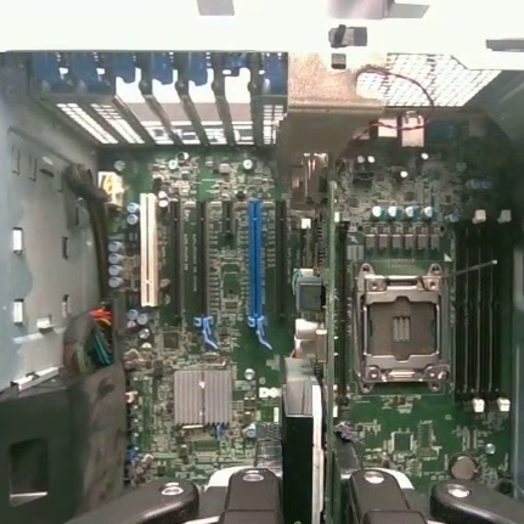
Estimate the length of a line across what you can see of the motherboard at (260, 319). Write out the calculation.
Actual span ≈ 30.8 cm
Edges: (119, 326), (508, 309)
Span in pixels = √((508 − 119)² + (326 − 309)²) = 389 px
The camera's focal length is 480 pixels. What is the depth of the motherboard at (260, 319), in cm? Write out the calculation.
Depth = focal length × actual span / span in pixels = 480 × 30.8 / 389 = 38.0 cm
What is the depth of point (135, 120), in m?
0.314
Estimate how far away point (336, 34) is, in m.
0.226
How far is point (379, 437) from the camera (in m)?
0.385
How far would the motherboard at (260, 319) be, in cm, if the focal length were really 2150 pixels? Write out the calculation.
Depth = focal length × actual span / span in pixels = 2150 × 30.8 / 389 = 170.2 cm
